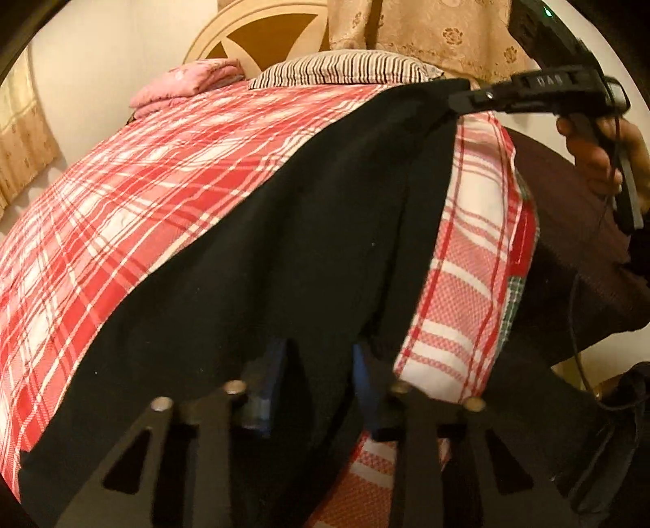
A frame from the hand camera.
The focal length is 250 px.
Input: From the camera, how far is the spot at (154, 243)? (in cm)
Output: around 18.5 cm
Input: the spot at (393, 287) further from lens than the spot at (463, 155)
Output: no
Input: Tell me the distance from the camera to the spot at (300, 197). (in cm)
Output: around 17.5 cm
